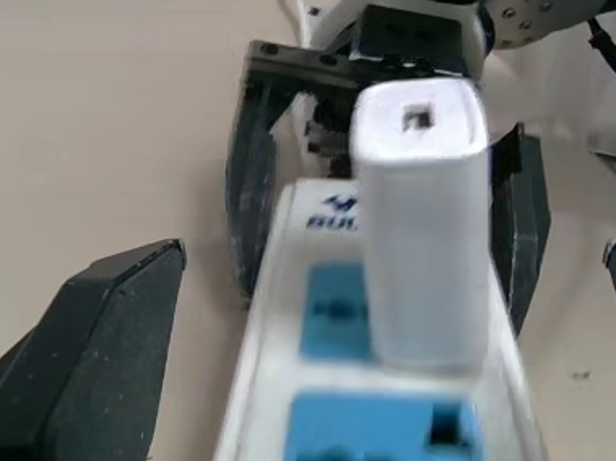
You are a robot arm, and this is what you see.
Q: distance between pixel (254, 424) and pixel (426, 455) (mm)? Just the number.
33
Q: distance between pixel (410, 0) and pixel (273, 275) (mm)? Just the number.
100
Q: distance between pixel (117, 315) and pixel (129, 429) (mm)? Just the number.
14
